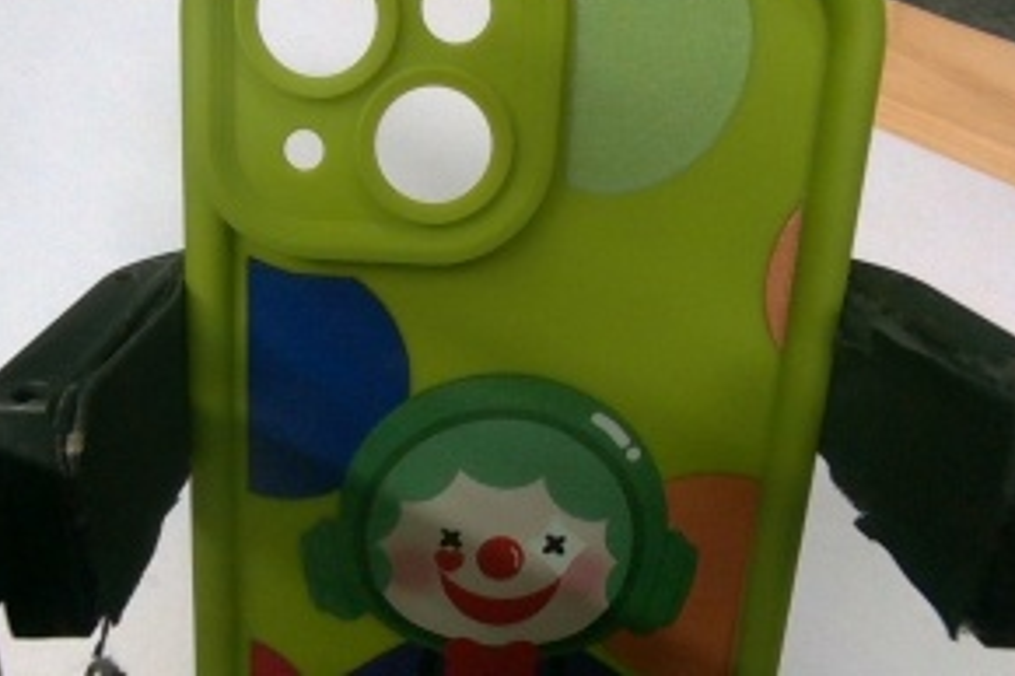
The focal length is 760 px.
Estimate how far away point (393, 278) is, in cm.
8.0
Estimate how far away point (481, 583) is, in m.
0.083
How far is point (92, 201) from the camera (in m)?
0.315
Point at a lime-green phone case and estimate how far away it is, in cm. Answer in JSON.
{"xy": [558, 292], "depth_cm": 7.9}
